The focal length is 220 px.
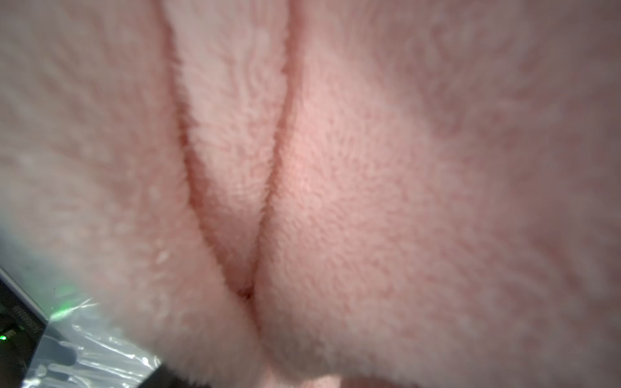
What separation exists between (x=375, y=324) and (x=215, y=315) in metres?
0.043

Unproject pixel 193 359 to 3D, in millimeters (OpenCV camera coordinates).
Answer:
(-28, 39, 55)

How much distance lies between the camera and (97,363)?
0.185 m

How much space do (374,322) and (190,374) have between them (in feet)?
0.160

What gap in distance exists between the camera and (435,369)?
49 mm

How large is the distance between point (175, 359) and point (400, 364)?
0.055 m

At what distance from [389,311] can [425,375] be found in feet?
0.048

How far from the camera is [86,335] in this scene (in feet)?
0.598

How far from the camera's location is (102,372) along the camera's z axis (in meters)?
0.185

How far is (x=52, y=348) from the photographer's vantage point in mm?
188

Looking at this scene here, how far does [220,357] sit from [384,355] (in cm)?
4.4

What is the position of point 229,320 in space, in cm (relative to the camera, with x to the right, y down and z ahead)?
(-2.2, 3.4, 6.3)

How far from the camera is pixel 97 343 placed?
0.180 meters

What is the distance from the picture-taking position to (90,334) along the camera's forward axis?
0.593 feet

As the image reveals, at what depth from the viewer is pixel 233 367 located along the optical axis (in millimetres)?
62

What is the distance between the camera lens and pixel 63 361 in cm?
19.1

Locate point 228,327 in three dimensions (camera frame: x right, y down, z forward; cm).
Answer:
(-2.2, 3.6, 6.3)
